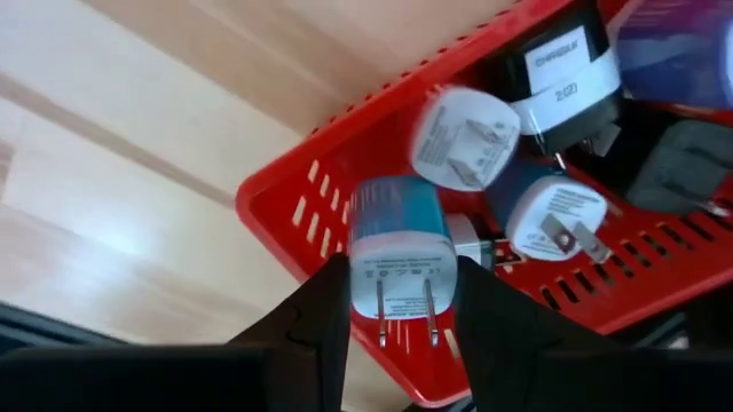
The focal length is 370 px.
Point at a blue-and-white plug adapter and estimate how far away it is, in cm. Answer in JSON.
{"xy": [403, 253], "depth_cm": 9.4}
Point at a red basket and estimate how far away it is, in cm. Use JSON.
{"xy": [670, 263], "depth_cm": 13.1}
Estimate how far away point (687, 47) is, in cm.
10.1
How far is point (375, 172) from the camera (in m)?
0.151
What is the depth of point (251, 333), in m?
0.062
